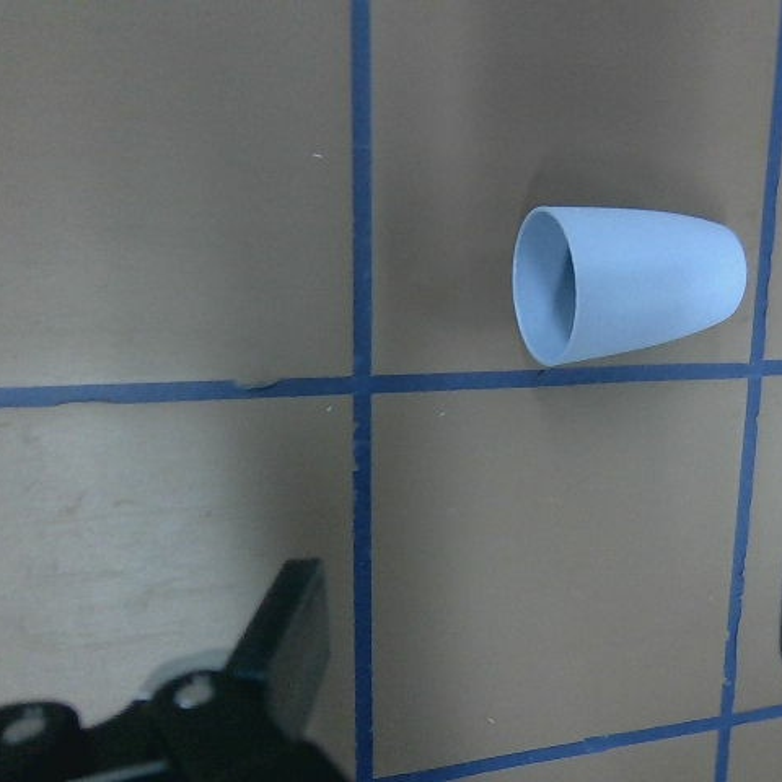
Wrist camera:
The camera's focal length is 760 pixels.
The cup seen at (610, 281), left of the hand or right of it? Right, no doubt.
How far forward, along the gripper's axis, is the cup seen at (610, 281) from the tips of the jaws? Around 21.0 cm forward.
